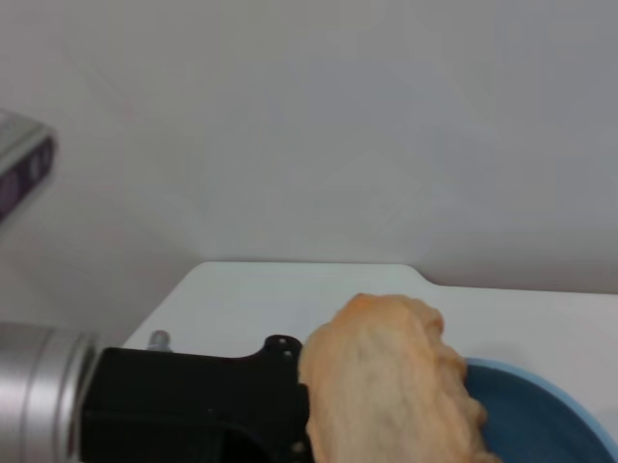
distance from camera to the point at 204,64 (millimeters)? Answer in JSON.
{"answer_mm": 481}
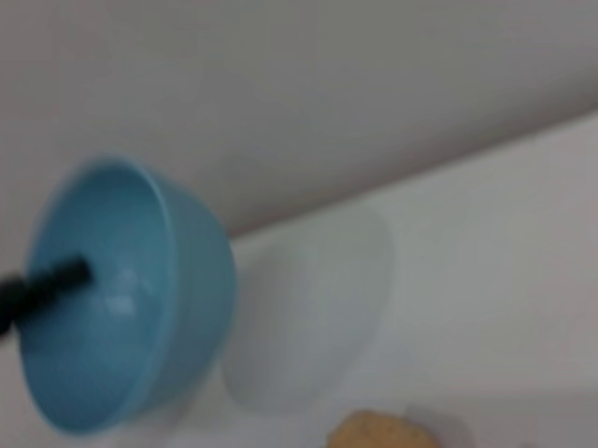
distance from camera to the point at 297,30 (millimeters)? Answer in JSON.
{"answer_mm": 334}
